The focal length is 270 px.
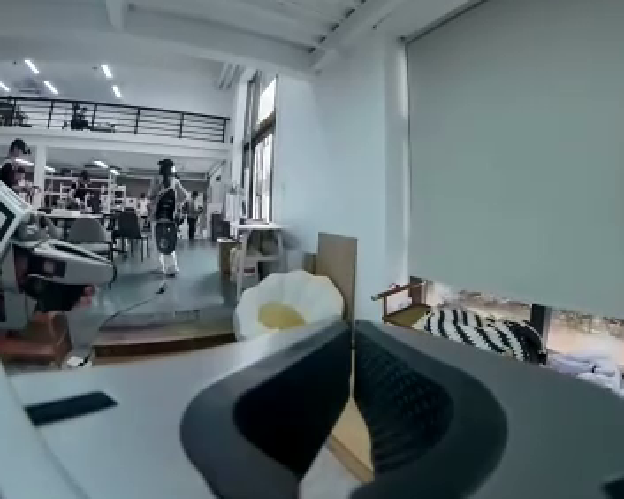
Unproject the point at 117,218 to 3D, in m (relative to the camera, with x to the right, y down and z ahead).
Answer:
(-3.253, -0.384, 4.078)

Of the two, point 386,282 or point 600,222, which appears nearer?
point 600,222

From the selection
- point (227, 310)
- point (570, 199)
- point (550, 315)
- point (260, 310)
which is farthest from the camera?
point (227, 310)

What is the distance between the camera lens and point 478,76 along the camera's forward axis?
45.22 inches

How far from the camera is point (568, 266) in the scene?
0.908m

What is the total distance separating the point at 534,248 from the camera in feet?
3.441

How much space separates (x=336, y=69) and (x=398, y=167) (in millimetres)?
1250

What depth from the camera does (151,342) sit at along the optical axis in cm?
200.2

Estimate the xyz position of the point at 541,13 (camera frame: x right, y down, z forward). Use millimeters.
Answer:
(1149, -1161, 708)

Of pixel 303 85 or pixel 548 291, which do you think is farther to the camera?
pixel 303 85

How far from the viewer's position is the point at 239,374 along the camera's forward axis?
7.3cm

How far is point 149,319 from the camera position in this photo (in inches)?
91.28

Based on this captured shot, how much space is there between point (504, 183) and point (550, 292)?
0.608 metres

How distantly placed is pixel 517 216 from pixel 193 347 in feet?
8.005

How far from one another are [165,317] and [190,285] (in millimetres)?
826

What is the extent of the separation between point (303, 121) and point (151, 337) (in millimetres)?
2593

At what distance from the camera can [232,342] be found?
2.275m

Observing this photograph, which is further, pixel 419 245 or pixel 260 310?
pixel 260 310

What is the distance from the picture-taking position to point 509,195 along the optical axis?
1.128 meters

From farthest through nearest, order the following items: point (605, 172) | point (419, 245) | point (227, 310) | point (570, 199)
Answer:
point (227, 310)
point (419, 245)
point (570, 199)
point (605, 172)

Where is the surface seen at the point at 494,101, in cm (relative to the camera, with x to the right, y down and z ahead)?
(99.1, -78.3, 110.1)

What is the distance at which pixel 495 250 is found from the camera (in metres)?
1.246

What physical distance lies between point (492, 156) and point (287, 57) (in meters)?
2.232
